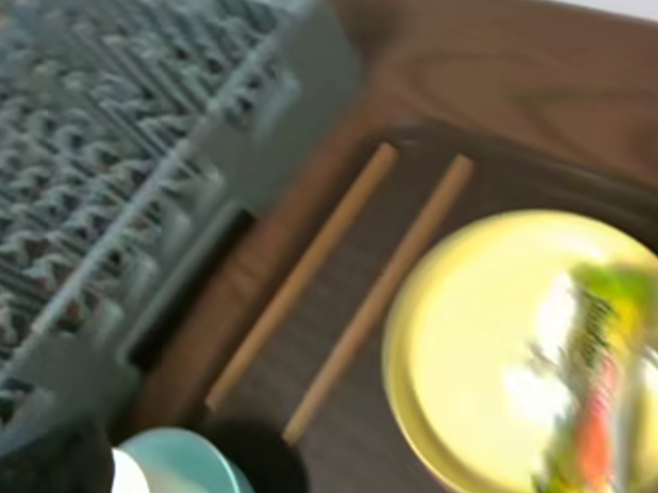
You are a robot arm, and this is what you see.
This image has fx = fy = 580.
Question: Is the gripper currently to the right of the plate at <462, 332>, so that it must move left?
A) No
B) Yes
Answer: A

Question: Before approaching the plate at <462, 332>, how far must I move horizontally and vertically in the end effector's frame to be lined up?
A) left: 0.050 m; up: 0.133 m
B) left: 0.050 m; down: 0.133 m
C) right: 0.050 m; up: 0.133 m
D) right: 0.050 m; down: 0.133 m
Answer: D

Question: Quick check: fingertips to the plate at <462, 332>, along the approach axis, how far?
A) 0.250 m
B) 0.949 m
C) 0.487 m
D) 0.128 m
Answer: A

